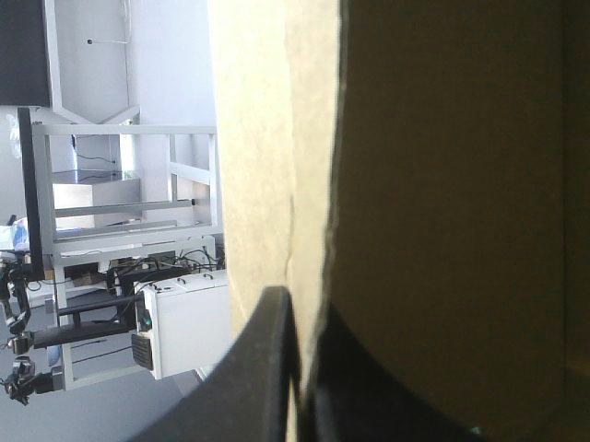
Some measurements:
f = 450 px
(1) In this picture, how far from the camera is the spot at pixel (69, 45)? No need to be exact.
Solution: 322 cm
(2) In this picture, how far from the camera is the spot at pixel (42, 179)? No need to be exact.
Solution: 204 cm
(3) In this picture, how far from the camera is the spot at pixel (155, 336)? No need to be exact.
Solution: 226 cm
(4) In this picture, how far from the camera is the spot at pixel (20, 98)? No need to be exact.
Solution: 295 cm
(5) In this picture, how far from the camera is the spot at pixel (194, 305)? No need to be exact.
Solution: 237 cm
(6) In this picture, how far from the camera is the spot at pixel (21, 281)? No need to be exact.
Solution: 213 cm
